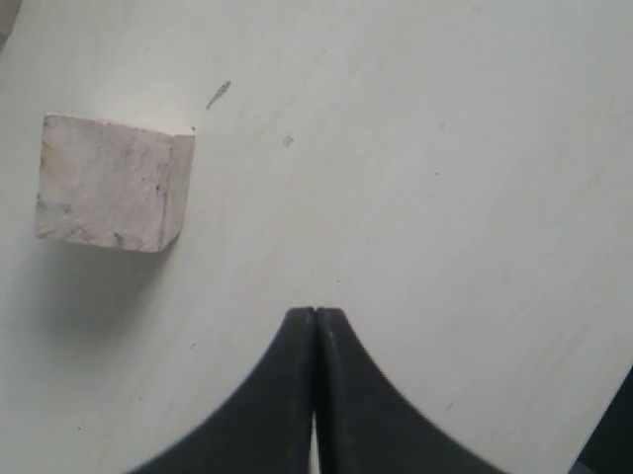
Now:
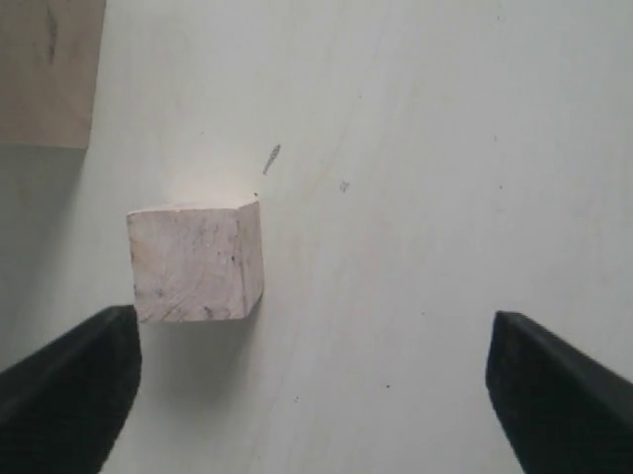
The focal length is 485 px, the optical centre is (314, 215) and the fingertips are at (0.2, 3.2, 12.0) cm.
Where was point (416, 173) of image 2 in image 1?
[361, 144]
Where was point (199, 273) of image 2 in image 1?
[115, 196]
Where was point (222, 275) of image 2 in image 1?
[141, 202]
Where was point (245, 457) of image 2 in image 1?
[126, 397]
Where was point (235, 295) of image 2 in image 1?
[152, 227]
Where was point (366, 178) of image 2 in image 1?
[311, 138]
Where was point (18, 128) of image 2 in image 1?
out of view
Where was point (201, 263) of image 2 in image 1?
[120, 185]
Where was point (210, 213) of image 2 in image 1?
[141, 134]
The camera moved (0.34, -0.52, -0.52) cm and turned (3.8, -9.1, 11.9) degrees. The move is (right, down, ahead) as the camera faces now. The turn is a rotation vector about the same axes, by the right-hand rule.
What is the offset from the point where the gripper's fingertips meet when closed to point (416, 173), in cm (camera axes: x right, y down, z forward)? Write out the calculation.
Same point in image 1: (361, 144)
Lens distortion: small
Corrected for the turn = (361, 144) rotated by (-3.8, 9.1, -11.9) degrees = (427, 159)
Disparity in y = 159 - 173 = -14 px
Pixels from centre = 159 - 215 = -56 px
Depth = (focal length × move down - pixels from centre × move ahead) / disparity = (485 × (-0.52) - (-56) × (-0.52)) / (-14) = (-252.2 - 29.12) / (-14) = -281.32 / (-14) = 20.1 cm
Right of the camera = (x - centre x) × depth / focal length = (416 - 314) × 20.1 / 485 = 4.2 cm
Down from the camera = (y - centre y) × depth / focal length = (173 - 215) × 20.1 / 485 = -1.7 cm
From the fingertips = (right, down, depth) - fingertips = (4.2, -1.7, 20.1) - (0.2, 3.2, 12.0) = (4.0, -4.9, 8.1) cm
Would the fingertips close on that exact spot? no
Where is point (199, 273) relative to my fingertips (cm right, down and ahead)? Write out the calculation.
Same point in image 1: (115, 196)
Lens distortion: small
Corrected for the turn = (115, 196) rotated by (-3.8, 9.1, -11.9) degrees = (203, 260)
Disparity in y = 260 - 273 = -13 px
Pixels from centre = 260 - 215 = 45 px
Depth = (focal length × move down - pixels from centre × move ahead) / disparity = (485 × (-0.52) - 45 × (-0.52)) / (-13) = (-252.2 - (-23.4)) / (-13) = -228.8 / (-13) = 17.6 cm
Right of the camera = (x - centre x) × depth / focal length = (199 - 314) × 17.6 / 485 = -4.2 cm
Down from the camera = (y - centre y) × depth / focal length = (273 - 215) × 17.6 / 485 = 2.1 cm
From the fingertips = (right, down, depth) - fingertips = (-4.2, 2.1, 17.6) - (0.2, 3.2, 12.0) = (-4.4, -1.1, 5.6) cm
Would the fingertips close on that exact spot? no
